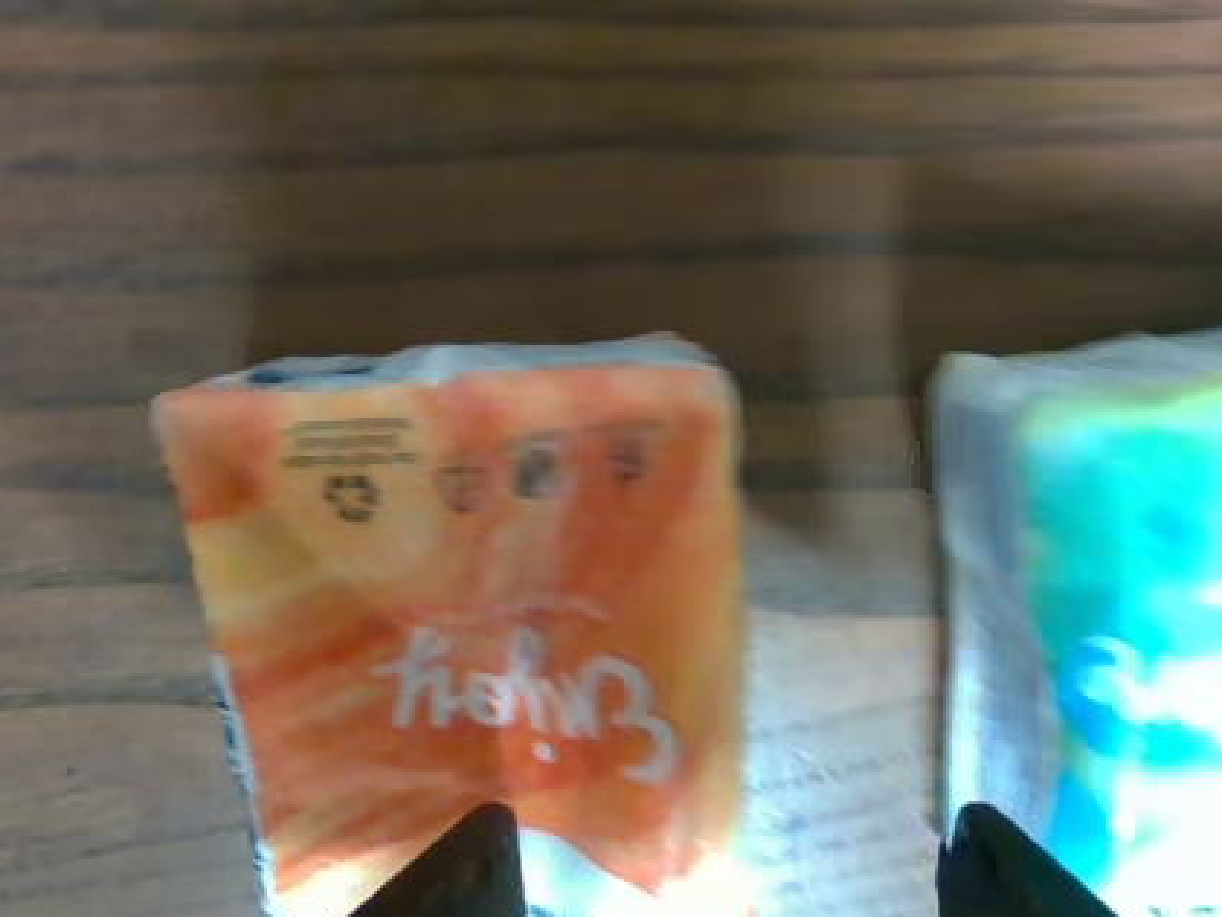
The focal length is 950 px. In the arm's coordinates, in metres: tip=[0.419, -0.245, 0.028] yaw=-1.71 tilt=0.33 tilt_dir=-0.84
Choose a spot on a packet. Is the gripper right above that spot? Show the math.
Packet: pixel (462, 503)
Going straight down, the gripper lands at: (712, 852)
Offset right in the image ≈ -0.023 m
Offset up in the image ≈ 0.037 m
Image right, in the arm's axes = (cos(yaw), sin(yaw)) = (cos(-1.71), sin(-1.71)) = (-0.139, -0.990)
Image up, in the arm's axes = (-sin(yaw), cos(yaw)) = (0.990, -0.139)
Move = offset right × image right + offset up × image up = -0.023 × (-0.139, -0.990) + 0.037 × (0.990, -0.139) = (0.040, 0.018) m
New position = tip + move = (0.419, -0.245) + (0.040, 0.018) = (0.459, -0.227) m
Distance to move = √(0.040² + 0.018²) = 0.044 m
Lined up (within 0.02 m)? 0.044 ≥ 0.02, so no
